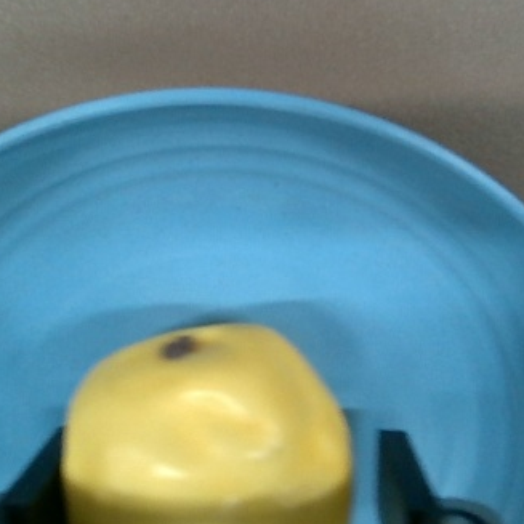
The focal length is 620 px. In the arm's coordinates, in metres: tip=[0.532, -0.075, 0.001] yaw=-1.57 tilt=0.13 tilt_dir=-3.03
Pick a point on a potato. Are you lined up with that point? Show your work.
Potato: pixel (209, 457)
Spot straight below the gripper: (237, 454)
Error right in the image: about -0.004 m
Error up in the image: about 0.025 m
Image right, in the arm's axes = (cos(yaw), sin(yaw)) = (cos(-1.57), sin(-1.57)) = (0.001, -1.000)
Image up, in the arm's axes = (-sin(yaw), cos(yaw)) = (1.000, 0.001)
Move = error right * image right + error up * image up = -0.004 * (0.001, -1.000) + 0.025 * (1.000, 0.001) = (0.025, 0.004) m
Goal = tip + move = (0.532, -0.075) + (0.025, 0.004) = (0.557, -0.071) m
Distance to move = sqrt(0.025^2 + 0.004^2) = 0.025 m
Lined up (within 0.02 m)? 0.025 >= 0.02, so no
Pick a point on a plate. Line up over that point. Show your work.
Plate: pixel (242, 193)
Spot straight below the gripper: (237, 454)
Error right in the image: about 0.003 m
Error up in the image: about 0.069 m
Image right, in the arm's axes = (cos(yaw), sin(yaw)) = (cos(-1.57), sin(-1.57)) = (0.001, -1.000)
Image up, in the arm's axes = (-sin(yaw), cos(yaw)) = (1.000, 0.001)
Move = error right * image right + error up * image up = 0.003 * (0.001, -1.000) + 0.069 * (1.000, 0.001) = (0.069, -0.003) m
Goal = tip + move = (0.532, -0.075) + (0.069, -0.003) = (0.601, -0.078) m
Distance to move = sqrt(0.069^2 + (-0.003)^2) = 0.069 m
Already lined up (within 0.02 m)? 0.069 >= 0.02, so no
